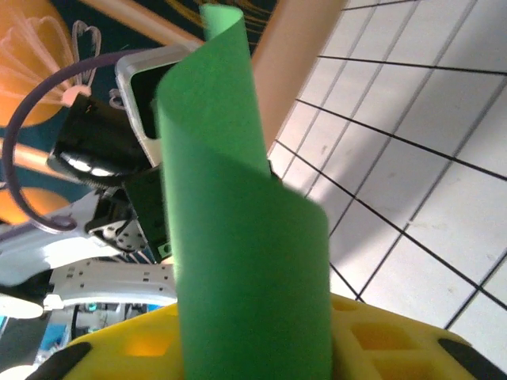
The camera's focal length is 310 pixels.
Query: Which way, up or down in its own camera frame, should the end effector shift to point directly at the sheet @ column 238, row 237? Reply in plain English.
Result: Up.
